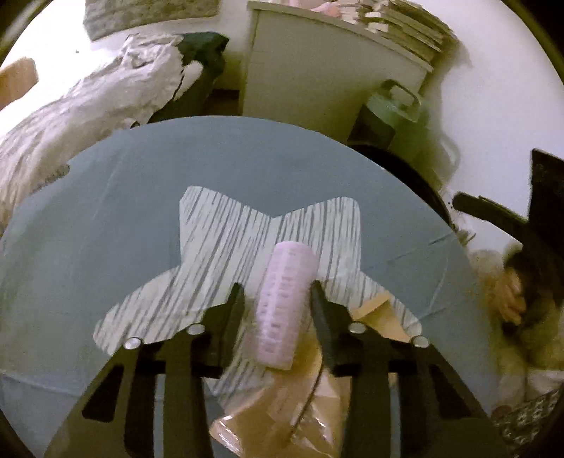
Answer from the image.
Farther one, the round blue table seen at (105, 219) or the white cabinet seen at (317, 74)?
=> The white cabinet
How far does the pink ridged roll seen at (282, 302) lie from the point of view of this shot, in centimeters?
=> About 10.6 cm
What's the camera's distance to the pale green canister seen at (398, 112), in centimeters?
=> About 40.6 cm
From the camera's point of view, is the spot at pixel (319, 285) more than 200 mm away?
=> Nope
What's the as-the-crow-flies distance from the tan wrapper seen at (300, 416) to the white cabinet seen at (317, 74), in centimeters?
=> About 68.6 cm
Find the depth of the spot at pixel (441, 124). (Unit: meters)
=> About 0.472 m
